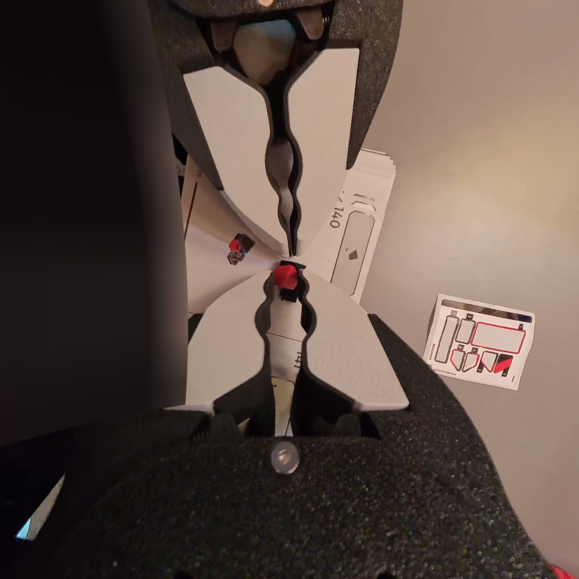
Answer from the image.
Q: What's the depth to the booklet located at (360, 226) in m? Round it. Tell me briefly.
A: The estimated depth of the booklet located at (360, 226) from the camera is 0.16 m.
Q: If I'm looking through this camera, how far away is pixel (264, 187) in m? Round it. Tell me briefly.
A: Relative to the camera, pixel (264, 187) sits at a depth of 0.11 m.
Q: Which object lies further away from the lens, pixel (399, 241) or pixel (214, 391)? Tell me briefly.
A: Of the two, pixel (399, 241) and pixel (214, 391), the farther is pixel (399, 241).
